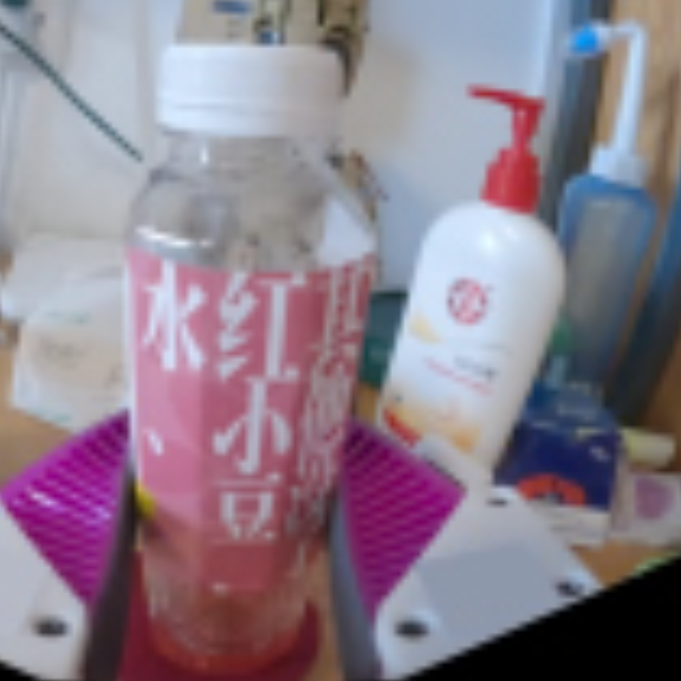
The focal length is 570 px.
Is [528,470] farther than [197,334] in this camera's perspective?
Yes

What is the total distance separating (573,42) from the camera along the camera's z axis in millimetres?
287

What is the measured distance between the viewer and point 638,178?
12.20 inches

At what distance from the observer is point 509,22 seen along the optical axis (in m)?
0.415

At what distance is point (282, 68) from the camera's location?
84 millimetres

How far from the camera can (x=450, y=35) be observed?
41.4 centimetres

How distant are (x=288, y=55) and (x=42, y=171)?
41.4cm

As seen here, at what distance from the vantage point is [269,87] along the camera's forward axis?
8.4cm

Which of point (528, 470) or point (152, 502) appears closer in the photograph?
point (152, 502)

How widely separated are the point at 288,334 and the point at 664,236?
316 mm

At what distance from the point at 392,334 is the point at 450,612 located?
12.25 inches

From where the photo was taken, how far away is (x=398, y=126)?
44.4 centimetres

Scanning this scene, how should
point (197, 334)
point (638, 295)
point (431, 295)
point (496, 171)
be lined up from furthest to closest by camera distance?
point (638, 295), point (431, 295), point (496, 171), point (197, 334)

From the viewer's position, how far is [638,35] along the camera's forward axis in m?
0.276

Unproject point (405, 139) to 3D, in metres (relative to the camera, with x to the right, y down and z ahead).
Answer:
(0.058, -0.163, 0.450)

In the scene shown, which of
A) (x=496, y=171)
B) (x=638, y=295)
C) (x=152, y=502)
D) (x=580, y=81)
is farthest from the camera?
(x=580, y=81)

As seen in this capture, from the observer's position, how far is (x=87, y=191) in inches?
16.73

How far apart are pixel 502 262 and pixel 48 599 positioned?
217 millimetres

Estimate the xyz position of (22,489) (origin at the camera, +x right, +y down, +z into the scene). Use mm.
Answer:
(-63, 35, 104)

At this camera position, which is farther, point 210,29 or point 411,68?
point 411,68

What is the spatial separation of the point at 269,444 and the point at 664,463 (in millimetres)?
318

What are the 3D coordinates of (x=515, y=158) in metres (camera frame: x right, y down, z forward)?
(0.081, -0.075, 0.236)
